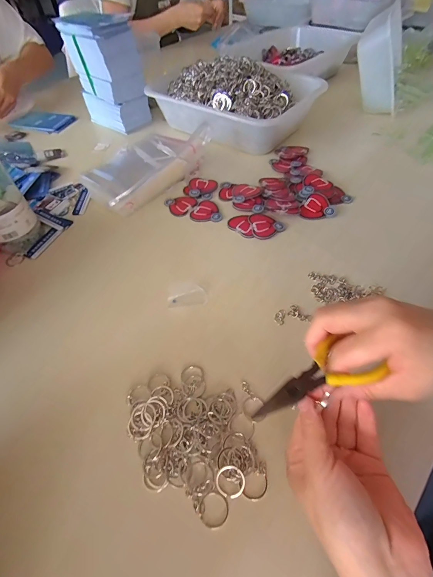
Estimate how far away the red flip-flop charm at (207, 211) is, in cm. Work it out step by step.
Edge pixels: (189, 214), (221, 215)
Physical span: about 5.2 cm
Span in pixels = sqrt((221 - 189)^2 + (215 - 214)^2) = 32 px
Focal length: about 290 px
Depth = focal length * physical span / span in pixels = 290 * 5.2 / 32 = 47.1 cm
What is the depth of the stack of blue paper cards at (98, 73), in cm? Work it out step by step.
Edge pixels: (88, 13), (133, 131)
Physical span: about 27.0 cm
Span in pixels = sqrt((133 - 88)^2 + (131 - 13)^2) = 126 px
Depth = focal length * physical span / span in pixels = 290 * 27.0 / 126 = 62.1 cm
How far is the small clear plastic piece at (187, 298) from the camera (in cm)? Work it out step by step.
Edge pixels: (167, 300), (206, 293)
Physical span: about 5.0 cm
Span in pixels = sqrt((206 - 167)^2 + (300 - 293)^2) = 40 px
Depth = focal length * physical span / span in pixels = 290 * 5.0 / 40 = 36.2 cm
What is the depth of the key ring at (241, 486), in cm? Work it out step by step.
Edge pixels: (230, 465), (230, 499)
Physical span: about 2.9 cm
Span in pixels = 499 - 465 = 34 px
Depth = focal length * physical span / span in pixels = 290 * 2.9 / 34 = 24.7 cm
